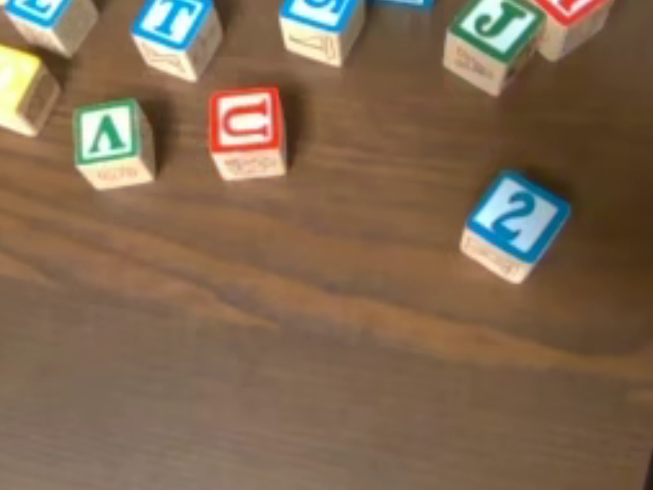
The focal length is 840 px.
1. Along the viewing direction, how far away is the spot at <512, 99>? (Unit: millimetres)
approx. 390 millimetres
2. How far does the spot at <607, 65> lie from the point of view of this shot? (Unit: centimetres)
approx. 39.3 centimetres
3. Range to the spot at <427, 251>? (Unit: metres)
approx. 0.372 metres
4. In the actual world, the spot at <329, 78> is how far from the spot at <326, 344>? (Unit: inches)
approx. 5.0 inches
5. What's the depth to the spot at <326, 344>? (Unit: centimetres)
approx. 36.2 centimetres
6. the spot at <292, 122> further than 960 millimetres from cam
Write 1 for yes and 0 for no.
0
